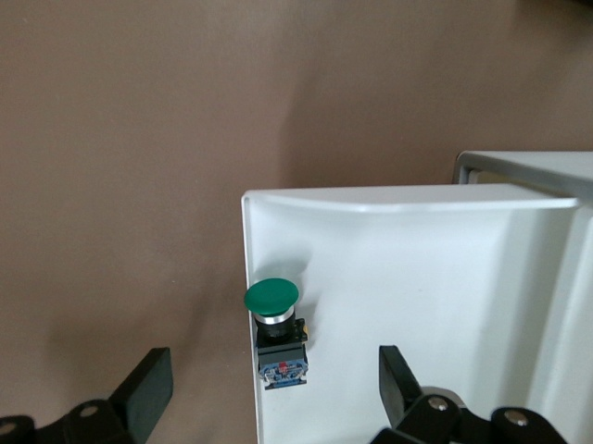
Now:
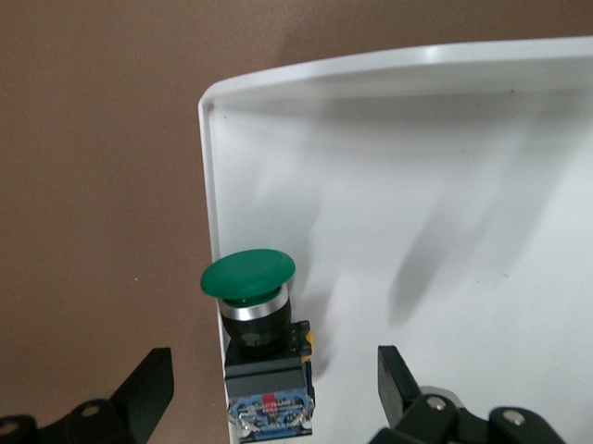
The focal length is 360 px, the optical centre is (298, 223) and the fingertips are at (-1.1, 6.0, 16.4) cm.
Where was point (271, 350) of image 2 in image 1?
[284, 338]
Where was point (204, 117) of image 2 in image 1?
[244, 204]
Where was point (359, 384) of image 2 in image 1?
[334, 353]
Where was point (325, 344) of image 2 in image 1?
[313, 330]
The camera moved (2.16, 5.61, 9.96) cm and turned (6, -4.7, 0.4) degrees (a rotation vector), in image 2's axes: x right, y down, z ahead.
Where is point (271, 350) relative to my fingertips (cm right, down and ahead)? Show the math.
Same point in image 1: (284, 338)
Lens distortion: small
With the camera's turn undone = (284, 338) rotated by (-6, 4.7, -0.4) degrees = (315, 381)
Disparity in x = 315 − 271 = 44 px
Pixels from centre = 315 − 298 = 17 px
Depth = (focal length × move right − pixels from centre × move ahead) ÷ disparity = (360 × 2.16 − 17 × 9.96) ÷ 44 = (777.6 − 169.32) ÷ 44 = 608.28 ÷ 44 = 13.8 cm
Right of the camera = (x − centre x) × depth ÷ focal length = (271 − 298) × 13.8 ÷ 360 = -1.0 cm
Down from the camera = (y − centre y) × depth ÷ focal length = (350 − 223) × 13.8 ÷ 360 = 4.9 cm
From the fingertips = (right, down, depth) − fingertips = (-1.0, 4.9, 13.8) − (-1.1, 6.0, 16.4) = (0.1, -1.1, -2.6) cm
Would closing now pinch that exact spot? maybe
